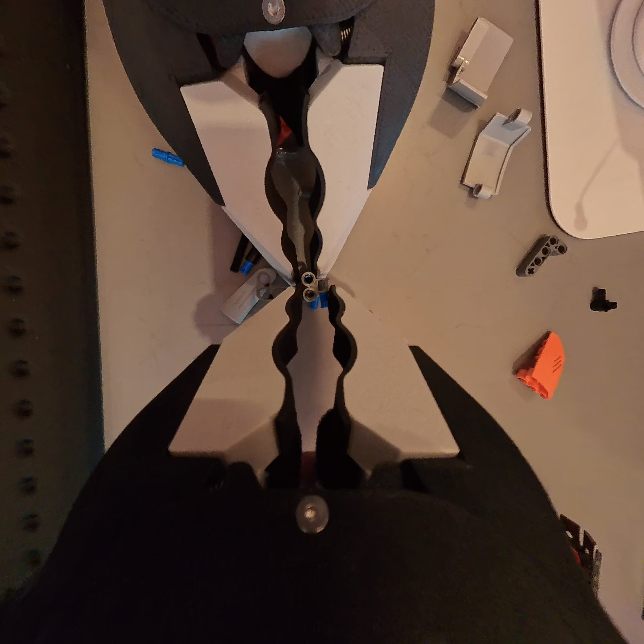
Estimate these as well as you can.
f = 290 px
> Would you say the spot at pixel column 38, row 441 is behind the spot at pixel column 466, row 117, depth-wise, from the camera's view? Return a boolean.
False
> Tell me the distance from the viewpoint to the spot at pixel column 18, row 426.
14.7 centimetres
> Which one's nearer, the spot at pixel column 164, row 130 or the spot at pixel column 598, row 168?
The spot at pixel column 164, row 130
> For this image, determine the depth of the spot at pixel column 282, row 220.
12.7 centimetres
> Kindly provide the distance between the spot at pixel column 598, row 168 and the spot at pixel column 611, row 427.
18.5 centimetres
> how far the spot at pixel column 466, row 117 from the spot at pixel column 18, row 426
31.2 centimetres
